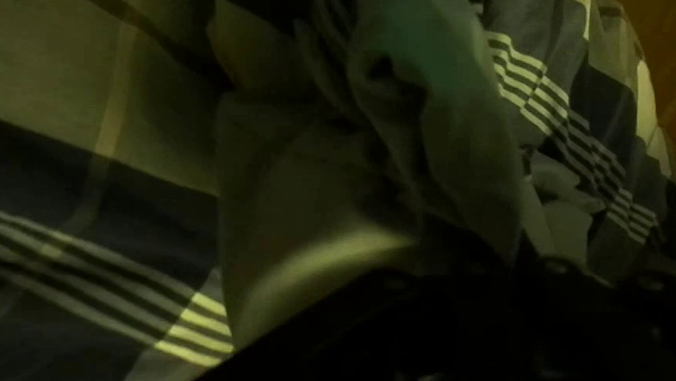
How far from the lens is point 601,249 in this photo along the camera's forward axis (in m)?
0.572

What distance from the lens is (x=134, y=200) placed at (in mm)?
312

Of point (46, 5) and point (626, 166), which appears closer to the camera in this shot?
point (46, 5)

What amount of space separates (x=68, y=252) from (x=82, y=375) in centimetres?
6.6

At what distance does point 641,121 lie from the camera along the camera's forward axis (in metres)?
0.586

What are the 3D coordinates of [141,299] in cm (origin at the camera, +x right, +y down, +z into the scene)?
(-10.7, 6.0, 32.0)

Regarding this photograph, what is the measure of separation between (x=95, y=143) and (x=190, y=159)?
0.159ft

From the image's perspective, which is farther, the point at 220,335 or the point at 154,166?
the point at 220,335

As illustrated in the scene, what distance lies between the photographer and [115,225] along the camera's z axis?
0.309 metres

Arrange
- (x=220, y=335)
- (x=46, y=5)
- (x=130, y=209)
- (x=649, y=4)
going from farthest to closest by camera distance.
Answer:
(x=649, y=4), (x=220, y=335), (x=130, y=209), (x=46, y=5)

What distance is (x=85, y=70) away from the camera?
0.290 meters

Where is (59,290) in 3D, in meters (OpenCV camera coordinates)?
(-0.142, 0.051, 0.302)

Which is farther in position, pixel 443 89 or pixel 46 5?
pixel 46 5

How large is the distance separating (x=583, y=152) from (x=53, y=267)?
0.408m

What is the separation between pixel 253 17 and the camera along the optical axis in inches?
11.90

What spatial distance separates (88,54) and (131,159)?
5.6cm

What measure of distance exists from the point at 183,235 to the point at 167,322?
0.050 meters

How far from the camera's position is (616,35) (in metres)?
0.522

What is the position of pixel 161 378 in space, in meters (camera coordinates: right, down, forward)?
(-0.101, 0.107, 0.335)

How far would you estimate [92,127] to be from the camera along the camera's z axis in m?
0.297

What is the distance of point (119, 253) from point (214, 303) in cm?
6.2

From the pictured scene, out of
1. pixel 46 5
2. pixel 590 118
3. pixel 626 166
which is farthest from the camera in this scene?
pixel 626 166

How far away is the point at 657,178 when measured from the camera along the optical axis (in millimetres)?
636
